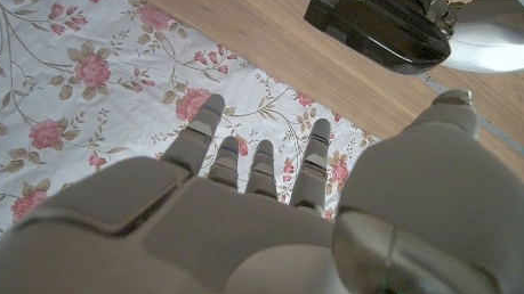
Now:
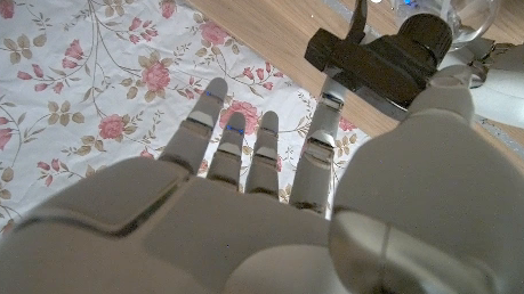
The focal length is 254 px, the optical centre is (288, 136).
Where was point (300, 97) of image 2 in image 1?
[258, 78]
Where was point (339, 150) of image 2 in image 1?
[303, 126]
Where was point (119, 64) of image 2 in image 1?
[43, 60]
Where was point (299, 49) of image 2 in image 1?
[253, 27]
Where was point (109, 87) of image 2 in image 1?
[34, 88]
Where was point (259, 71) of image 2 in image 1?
[212, 54]
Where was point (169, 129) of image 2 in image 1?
[119, 127]
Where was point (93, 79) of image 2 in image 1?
[10, 81]
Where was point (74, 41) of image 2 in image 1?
out of view
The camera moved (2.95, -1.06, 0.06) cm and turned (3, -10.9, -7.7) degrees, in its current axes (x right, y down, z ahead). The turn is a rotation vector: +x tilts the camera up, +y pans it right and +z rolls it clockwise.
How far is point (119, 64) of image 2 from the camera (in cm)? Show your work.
Match in image 1: (43, 60)
Lens distortion: small, but non-square pixels can throw off triangulation
Estimated depth ~ 52.4 cm
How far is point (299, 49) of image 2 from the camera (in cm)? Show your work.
Match in image 1: (253, 27)
Lens distortion: small, but non-square pixels can throw off triangulation
Estimated depth ~ 48.9 cm
